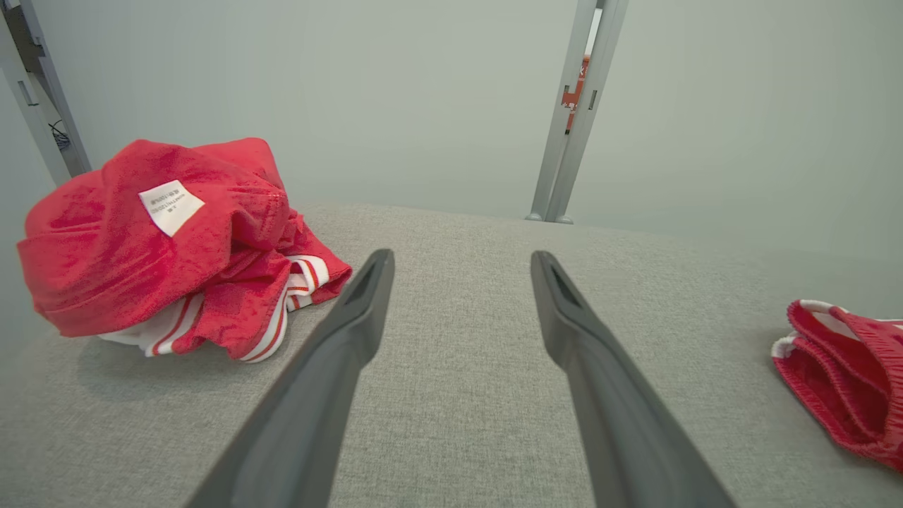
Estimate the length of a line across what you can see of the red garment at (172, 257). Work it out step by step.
True size: about 12.7 cm
Edges: (108, 162), (239, 357)
Apparent size = sqrt((239 - 108)^2 + (357 - 162)^2) = 235 px
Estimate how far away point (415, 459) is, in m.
0.18
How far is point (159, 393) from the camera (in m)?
0.20
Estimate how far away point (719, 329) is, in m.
0.28
